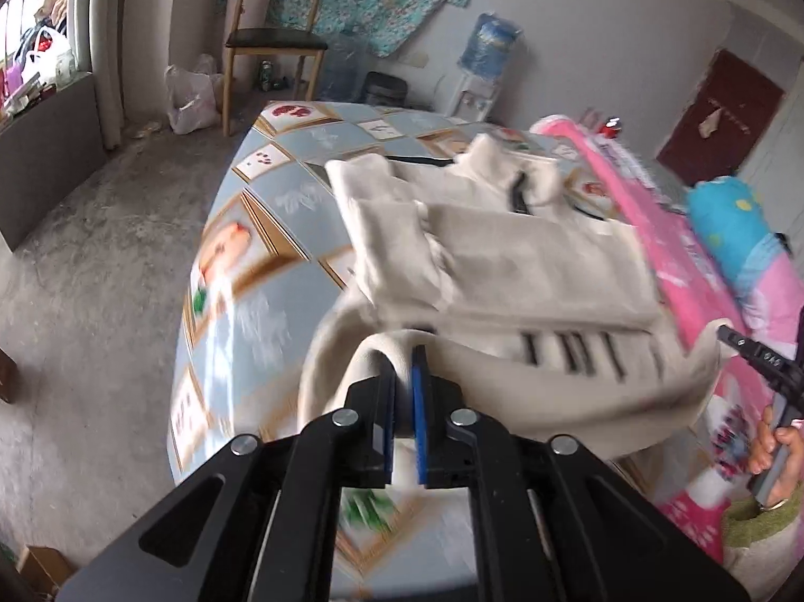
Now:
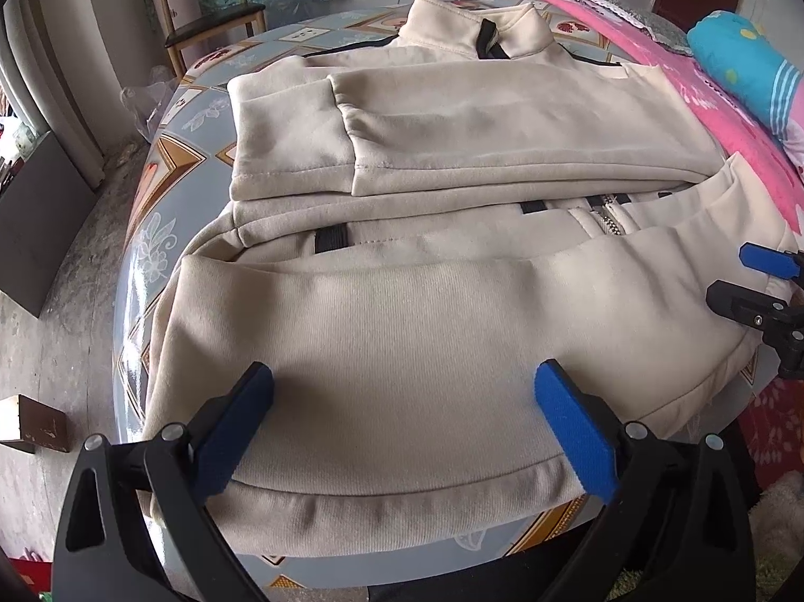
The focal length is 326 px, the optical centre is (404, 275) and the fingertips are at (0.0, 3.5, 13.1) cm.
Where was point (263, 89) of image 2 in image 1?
[367, 190]
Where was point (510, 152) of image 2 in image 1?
[521, 296]
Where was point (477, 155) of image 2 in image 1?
[503, 295]
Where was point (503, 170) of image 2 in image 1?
[516, 310]
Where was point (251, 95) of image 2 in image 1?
[358, 193]
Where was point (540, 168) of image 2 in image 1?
[536, 312]
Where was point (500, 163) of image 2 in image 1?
[515, 304]
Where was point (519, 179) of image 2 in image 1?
[523, 318]
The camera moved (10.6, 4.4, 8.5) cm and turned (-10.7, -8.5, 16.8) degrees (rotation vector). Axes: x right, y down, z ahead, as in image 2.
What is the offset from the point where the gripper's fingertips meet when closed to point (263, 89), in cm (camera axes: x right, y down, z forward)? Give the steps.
Match in image 1: (367, 190)
Lens distortion: too large to triangulate
Depth ≈ 21.5 cm
Right of the camera ≈ -11.4 cm
Down from the camera ≈ -15.1 cm
From the fingertips = (right, down, depth) − fingertips = (-11.4, -15.1, 21.5) − (0.0, 3.5, 13.1) = (-11.4, -18.6, 8.4) cm
Between the fingers? no
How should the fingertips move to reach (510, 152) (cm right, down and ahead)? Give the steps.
Match in image 1: (521, 296)
Lens distortion: too large to triangulate
Depth ≈ 16.6 cm
Right of the camera ≈ 5.9 cm
Down from the camera ≈ -6.9 cm
From the fingertips = (right, down, depth) − fingertips = (5.9, -6.9, 16.6) − (0.0, 3.5, 13.1) = (5.9, -10.4, 3.5) cm
Between the fingers? no
